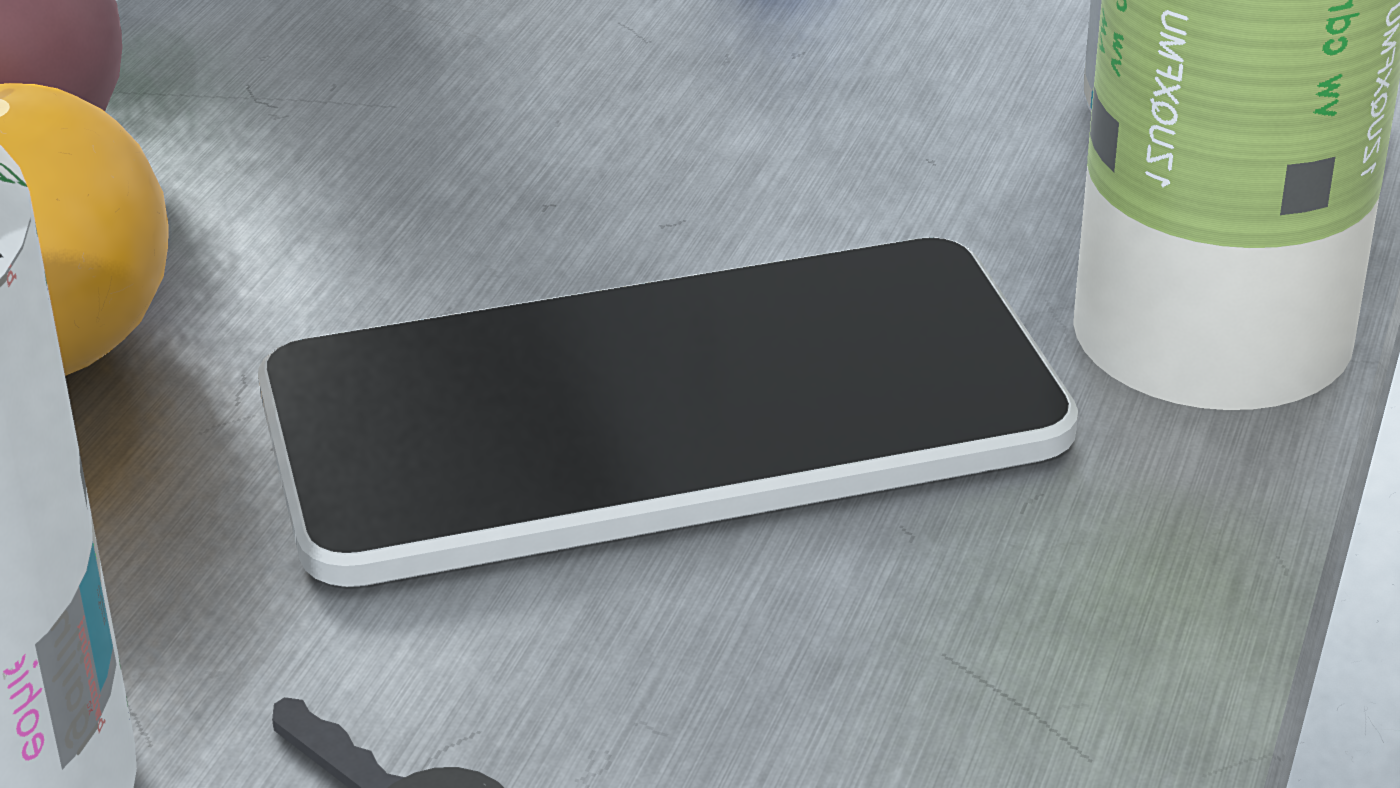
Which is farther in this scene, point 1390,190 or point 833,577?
point 1390,190

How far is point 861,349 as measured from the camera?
1.778 ft

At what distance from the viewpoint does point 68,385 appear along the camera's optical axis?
1.800ft

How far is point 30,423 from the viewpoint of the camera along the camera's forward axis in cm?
38.3

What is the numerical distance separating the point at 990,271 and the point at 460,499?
144 millimetres

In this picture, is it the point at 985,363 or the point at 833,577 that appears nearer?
the point at 833,577

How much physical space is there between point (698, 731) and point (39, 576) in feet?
0.41

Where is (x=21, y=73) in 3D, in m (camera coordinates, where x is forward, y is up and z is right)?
(0.577, 0.071, -0.151)

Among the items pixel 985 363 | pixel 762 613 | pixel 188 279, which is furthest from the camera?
pixel 188 279

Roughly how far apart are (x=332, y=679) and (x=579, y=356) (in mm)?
99

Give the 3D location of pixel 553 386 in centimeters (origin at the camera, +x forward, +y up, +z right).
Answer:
(53.2, 0.2, -3.0)

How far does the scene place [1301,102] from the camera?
1.622ft

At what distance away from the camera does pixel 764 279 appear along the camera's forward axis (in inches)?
22.19

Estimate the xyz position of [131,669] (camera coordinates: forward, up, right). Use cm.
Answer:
(47.6, -5.1, -10.5)

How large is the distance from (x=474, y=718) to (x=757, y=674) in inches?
2.05

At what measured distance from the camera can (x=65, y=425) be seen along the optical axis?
40.0 cm

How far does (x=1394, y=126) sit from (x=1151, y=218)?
0.14 m

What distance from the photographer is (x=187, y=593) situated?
0.49 m

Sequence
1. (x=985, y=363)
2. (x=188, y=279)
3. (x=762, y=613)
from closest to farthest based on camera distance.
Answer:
(x=762, y=613)
(x=985, y=363)
(x=188, y=279)

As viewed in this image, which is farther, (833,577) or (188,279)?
(188,279)

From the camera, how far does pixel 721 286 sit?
1.842 feet

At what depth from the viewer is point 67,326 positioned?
1.714 feet

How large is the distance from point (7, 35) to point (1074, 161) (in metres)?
0.25
